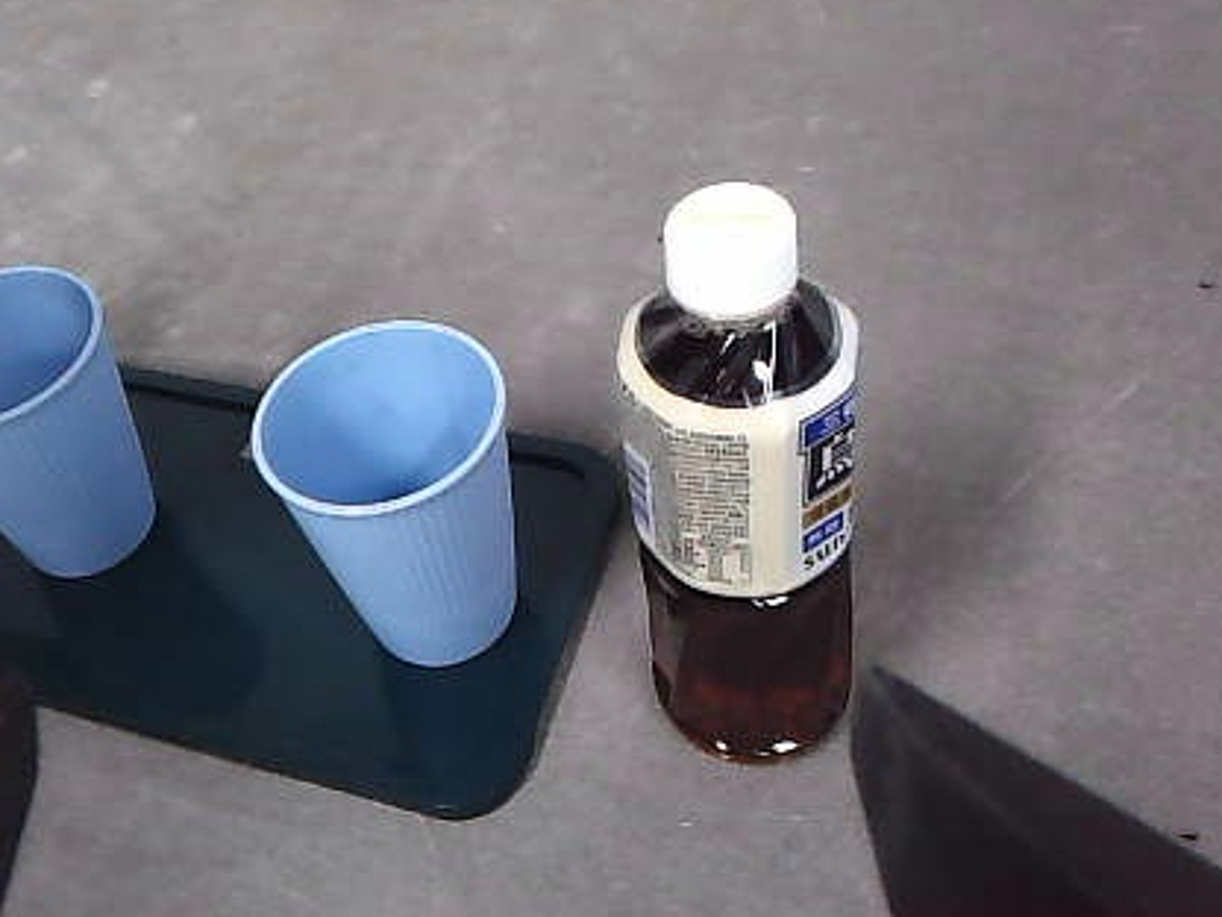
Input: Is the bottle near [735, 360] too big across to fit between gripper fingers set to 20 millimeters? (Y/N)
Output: Y
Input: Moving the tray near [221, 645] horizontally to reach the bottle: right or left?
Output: right
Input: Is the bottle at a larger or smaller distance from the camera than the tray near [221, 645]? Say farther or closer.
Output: closer
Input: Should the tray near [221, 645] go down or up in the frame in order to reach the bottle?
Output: up
